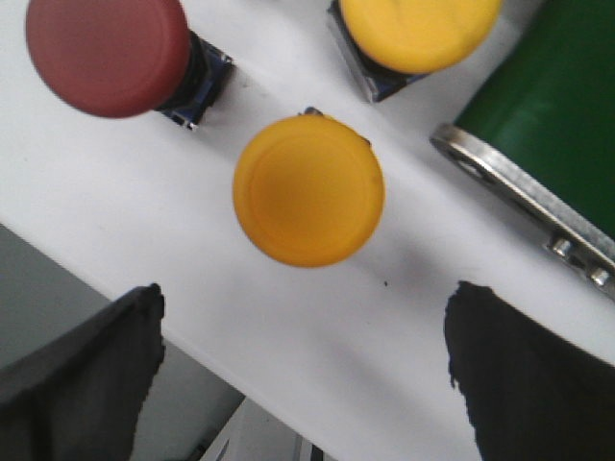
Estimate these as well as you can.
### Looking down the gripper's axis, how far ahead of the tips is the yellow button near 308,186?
13 mm

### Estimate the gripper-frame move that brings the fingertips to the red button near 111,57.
Left by 46 mm, up by 66 mm, forward by 22 mm

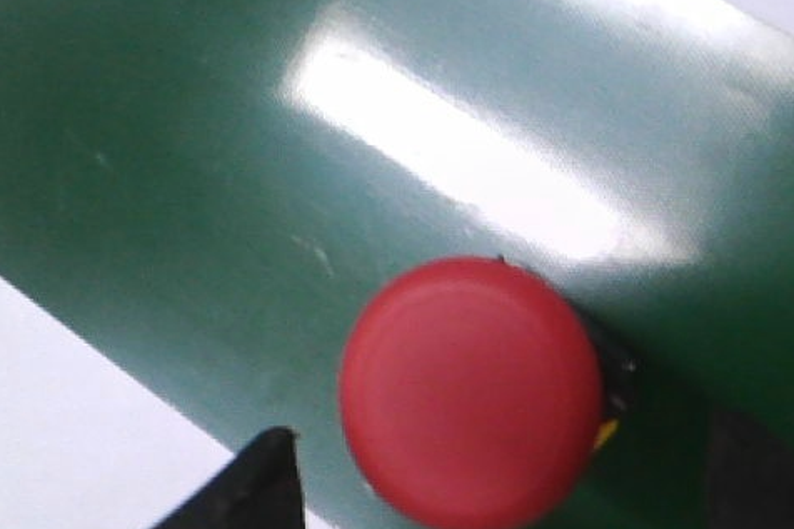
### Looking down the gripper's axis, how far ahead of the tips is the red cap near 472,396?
5 mm

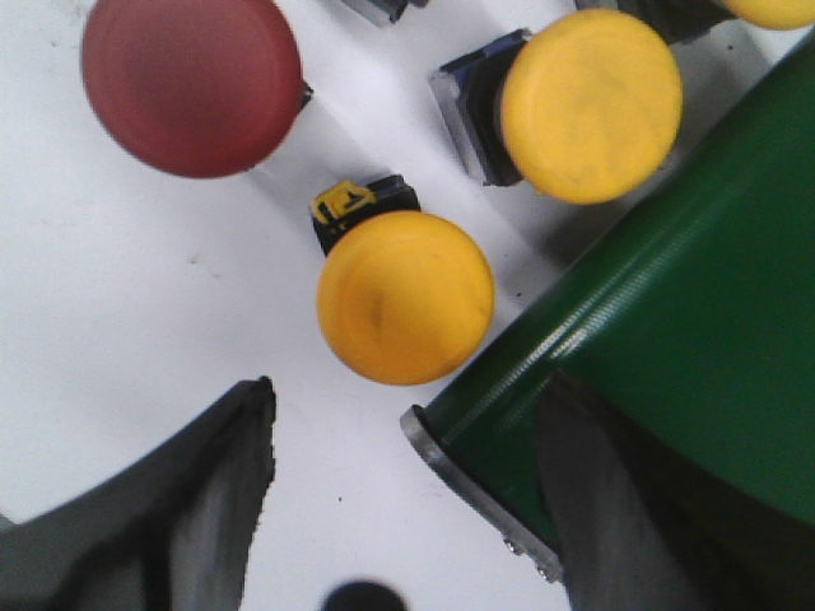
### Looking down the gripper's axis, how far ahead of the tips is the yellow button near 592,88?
34 mm

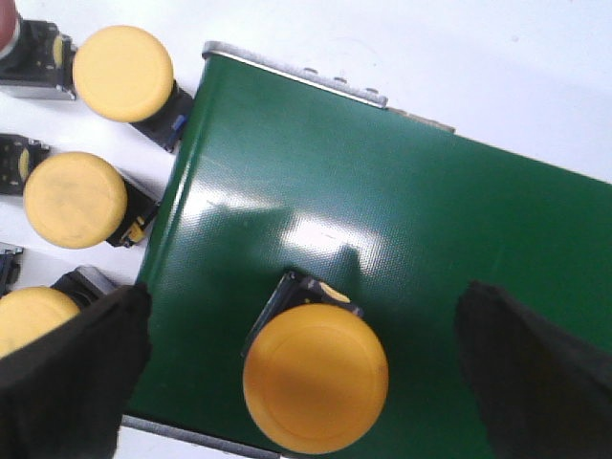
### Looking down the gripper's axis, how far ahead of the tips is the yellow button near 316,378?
14 mm

